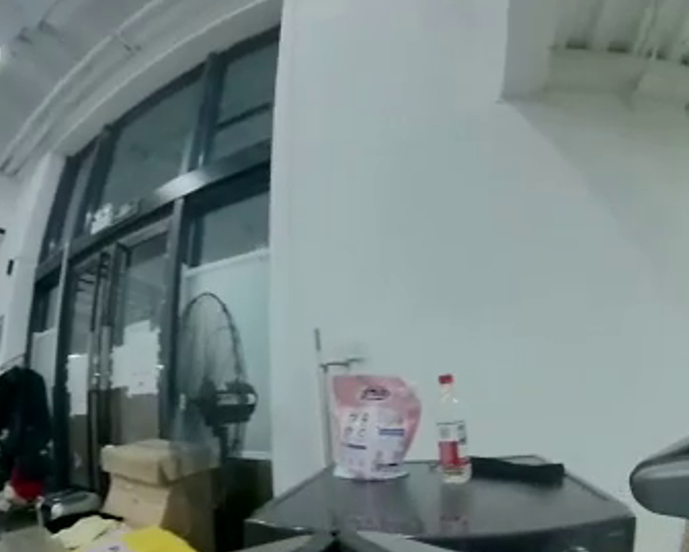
depth reading for the machine seen at <487, 511> ... 0.34 m.
point <577, 341> depth estimate ... 0.95 m.
point <474, 452> camera depth ... 0.91 m.
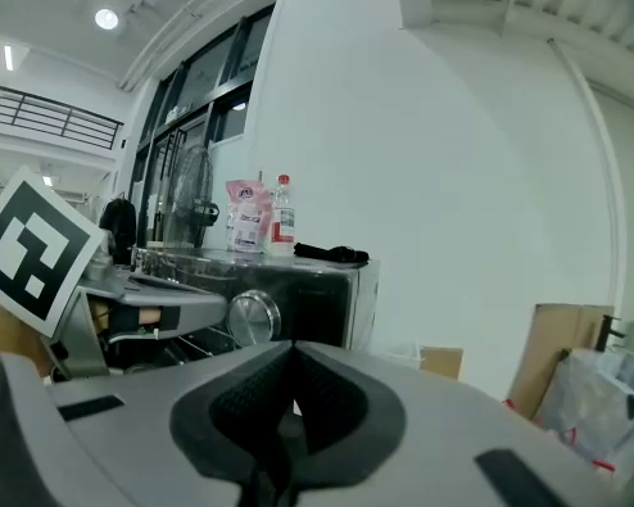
depth reading for the dial seen at <250, 316> ... 0.20 m.
point <366, 136> depth estimate ... 0.88 m.
point <248, 132> camera depth ... 1.17 m.
